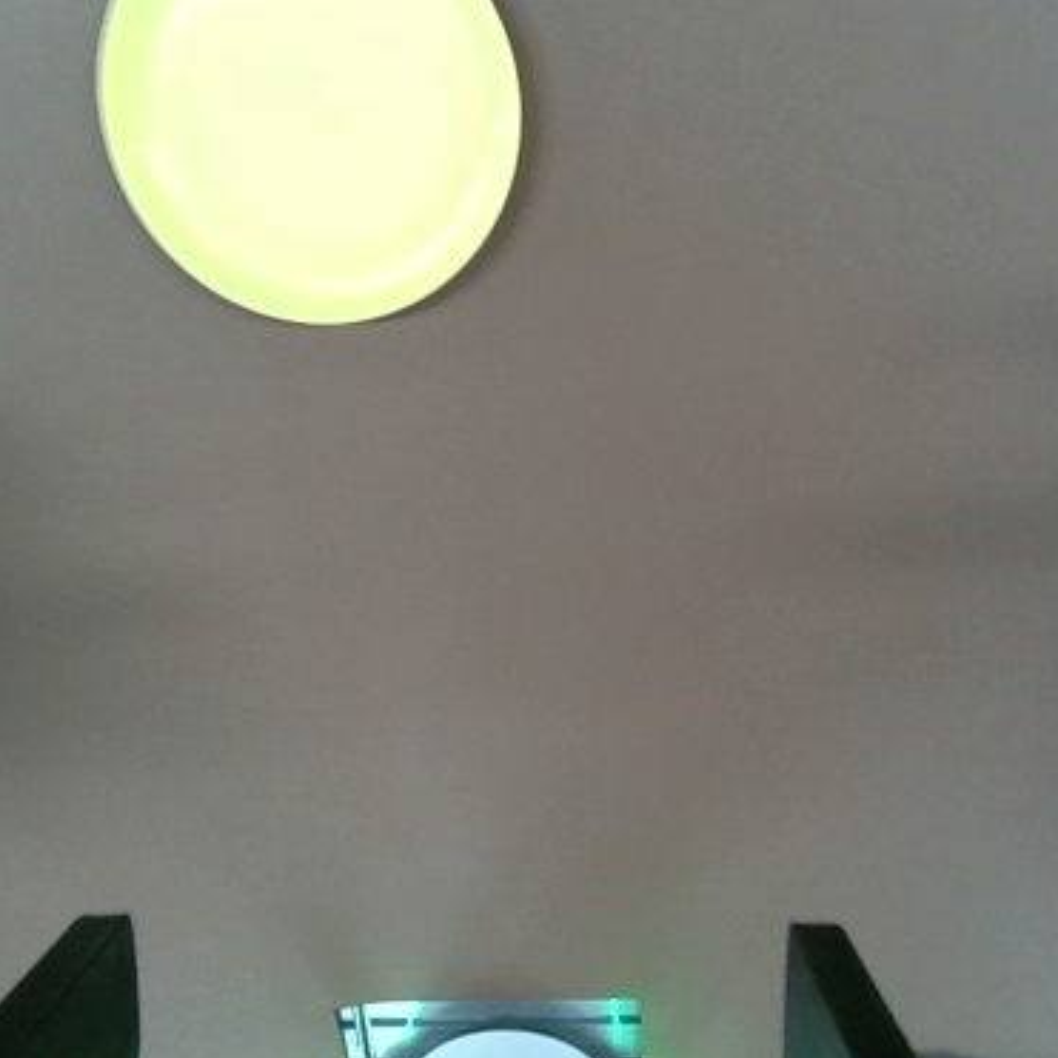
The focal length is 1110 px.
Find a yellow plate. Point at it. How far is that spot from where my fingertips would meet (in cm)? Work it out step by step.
Where the fingertips would meet: pixel (473, 951), depth ≈ 16.4 cm
Yellow plate: pixel (309, 101), depth ≈ 49.2 cm
Ahead = object depth − fingertip depth = 49.2 − 16.4 = 32.8 cm
Right of the fingertips ≈ -9.5 cm
Down from the fingertips ≈ -26.0 cm
Distance = √(ahead² + right² + down²) = √(32.8² + (-9.5)² + (-26.0)²) = 42.9 cm
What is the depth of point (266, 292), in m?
0.52
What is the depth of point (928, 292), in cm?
51.9
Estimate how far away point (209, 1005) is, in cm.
71.1
